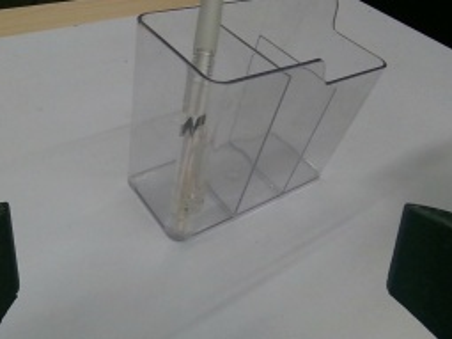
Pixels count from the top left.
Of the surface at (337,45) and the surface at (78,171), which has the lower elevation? The surface at (78,171)
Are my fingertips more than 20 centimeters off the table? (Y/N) N
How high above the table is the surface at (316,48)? 7.6 centimeters
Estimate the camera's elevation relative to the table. 17.7 centimeters
